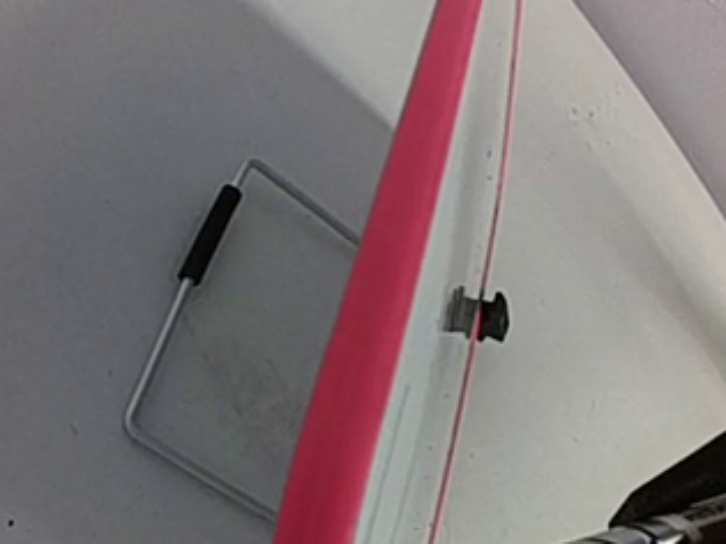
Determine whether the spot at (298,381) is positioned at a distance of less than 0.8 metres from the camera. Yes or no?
Yes
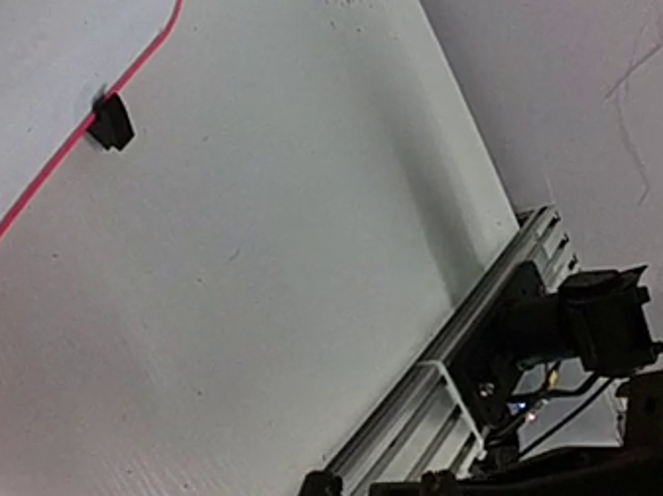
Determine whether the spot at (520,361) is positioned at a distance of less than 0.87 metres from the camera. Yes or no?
Yes
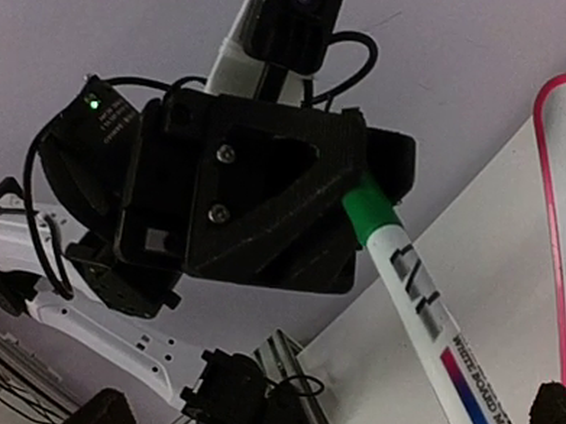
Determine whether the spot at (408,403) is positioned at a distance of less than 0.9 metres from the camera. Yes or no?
Yes
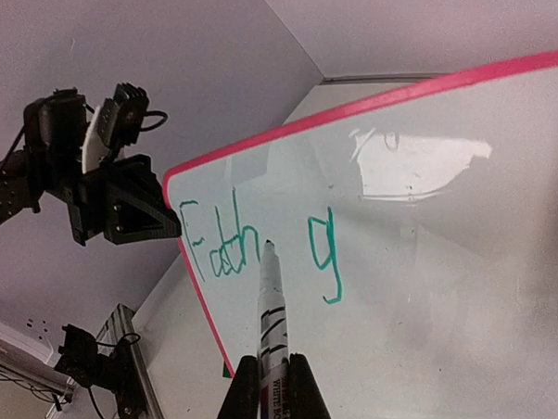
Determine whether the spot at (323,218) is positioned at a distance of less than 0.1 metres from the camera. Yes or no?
No
